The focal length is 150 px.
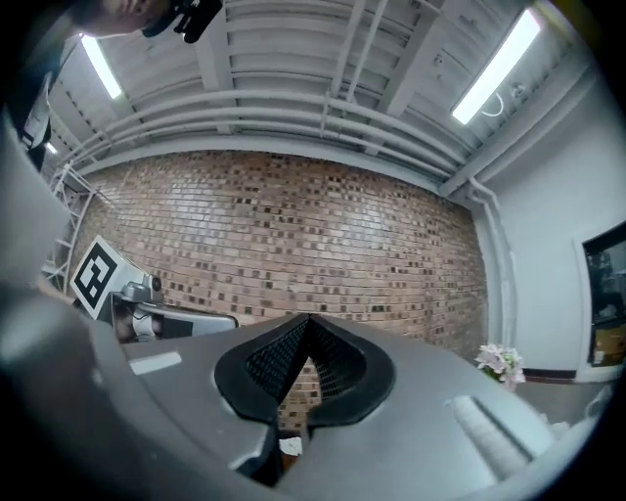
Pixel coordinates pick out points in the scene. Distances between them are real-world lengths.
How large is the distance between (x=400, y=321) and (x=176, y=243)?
1.84 m

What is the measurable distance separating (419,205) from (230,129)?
7.477 feet

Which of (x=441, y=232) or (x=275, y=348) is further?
(x=441, y=232)

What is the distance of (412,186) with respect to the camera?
1.47 m

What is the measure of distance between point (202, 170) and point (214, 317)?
62.34 inches

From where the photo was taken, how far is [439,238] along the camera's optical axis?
1.29 meters

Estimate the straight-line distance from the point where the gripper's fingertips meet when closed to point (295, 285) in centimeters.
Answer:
88.4

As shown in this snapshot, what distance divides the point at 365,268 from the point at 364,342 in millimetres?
1077

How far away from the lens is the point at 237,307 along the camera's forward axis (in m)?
0.86

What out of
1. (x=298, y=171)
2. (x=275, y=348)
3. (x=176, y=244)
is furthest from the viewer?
(x=298, y=171)

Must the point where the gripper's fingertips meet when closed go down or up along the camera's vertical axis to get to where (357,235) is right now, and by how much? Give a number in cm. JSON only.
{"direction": "up", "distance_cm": 12.4}

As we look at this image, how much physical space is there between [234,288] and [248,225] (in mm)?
457

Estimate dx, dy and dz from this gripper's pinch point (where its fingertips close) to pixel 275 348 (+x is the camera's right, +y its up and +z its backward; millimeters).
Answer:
(-12, -2, 40)

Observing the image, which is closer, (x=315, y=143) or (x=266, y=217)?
(x=266, y=217)

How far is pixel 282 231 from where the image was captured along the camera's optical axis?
3.486ft

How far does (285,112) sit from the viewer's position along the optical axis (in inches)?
39.61

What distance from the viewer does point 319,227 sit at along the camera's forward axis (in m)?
1.11

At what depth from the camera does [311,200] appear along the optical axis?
118.3 cm

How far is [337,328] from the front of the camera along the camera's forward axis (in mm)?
88

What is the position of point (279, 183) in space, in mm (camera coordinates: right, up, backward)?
(-273, 519, -1195)

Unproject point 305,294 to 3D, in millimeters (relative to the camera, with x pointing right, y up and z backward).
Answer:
(-37, -331, -948)

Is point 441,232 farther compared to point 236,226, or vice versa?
point 441,232

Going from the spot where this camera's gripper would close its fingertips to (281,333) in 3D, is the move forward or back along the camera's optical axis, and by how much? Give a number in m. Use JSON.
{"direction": "back", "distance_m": 0.031}

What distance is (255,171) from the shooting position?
1.20 m

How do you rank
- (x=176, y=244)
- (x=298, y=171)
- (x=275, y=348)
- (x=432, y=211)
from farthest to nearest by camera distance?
1. (x=432, y=211)
2. (x=298, y=171)
3. (x=176, y=244)
4. (x=275, y=348)

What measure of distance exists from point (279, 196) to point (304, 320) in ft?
3.84

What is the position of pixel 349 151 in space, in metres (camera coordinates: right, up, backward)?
(0.427, 1.033, -1.454)
